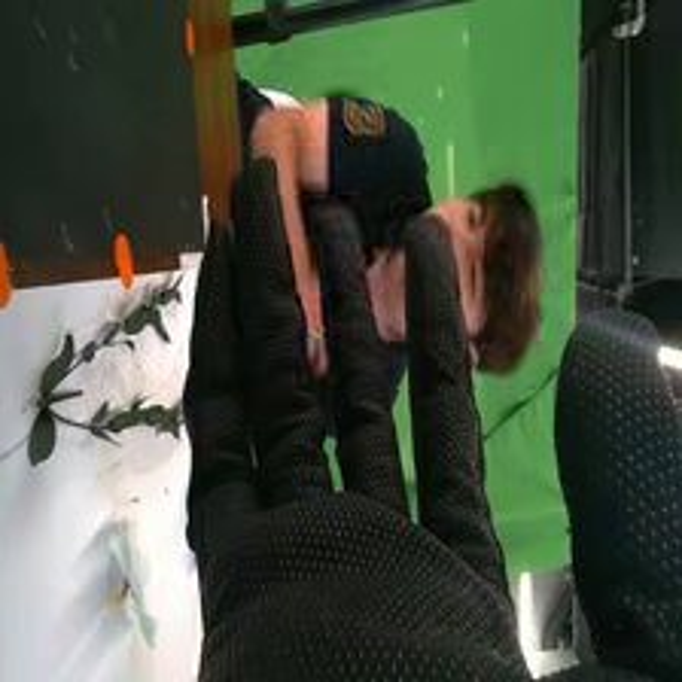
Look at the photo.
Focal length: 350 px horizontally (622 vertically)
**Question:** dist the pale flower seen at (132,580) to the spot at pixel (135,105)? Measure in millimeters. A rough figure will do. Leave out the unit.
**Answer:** 180

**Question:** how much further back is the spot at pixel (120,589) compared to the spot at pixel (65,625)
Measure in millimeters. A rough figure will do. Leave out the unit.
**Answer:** 37

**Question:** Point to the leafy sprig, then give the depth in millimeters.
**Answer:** (156,418), 251 mm

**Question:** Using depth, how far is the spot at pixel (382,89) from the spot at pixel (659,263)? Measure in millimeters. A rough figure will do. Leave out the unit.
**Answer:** 2064

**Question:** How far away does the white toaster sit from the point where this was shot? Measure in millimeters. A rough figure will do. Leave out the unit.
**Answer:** not in the image

